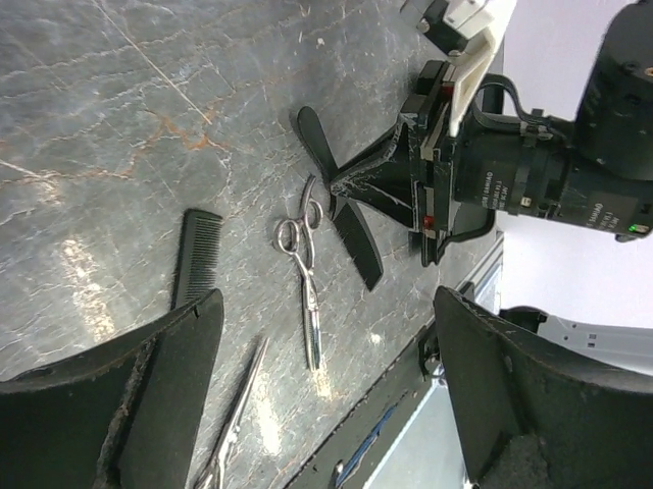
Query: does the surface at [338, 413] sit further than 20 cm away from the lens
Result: yep
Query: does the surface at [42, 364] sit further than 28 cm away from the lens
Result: nope
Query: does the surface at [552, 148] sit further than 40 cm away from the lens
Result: nope
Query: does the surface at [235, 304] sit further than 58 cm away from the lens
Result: nope
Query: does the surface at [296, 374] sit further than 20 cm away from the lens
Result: yep
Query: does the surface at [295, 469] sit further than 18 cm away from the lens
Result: yep
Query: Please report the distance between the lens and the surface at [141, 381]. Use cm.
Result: 8.5 cm
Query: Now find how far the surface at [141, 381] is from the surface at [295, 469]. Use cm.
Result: 32.1 cm
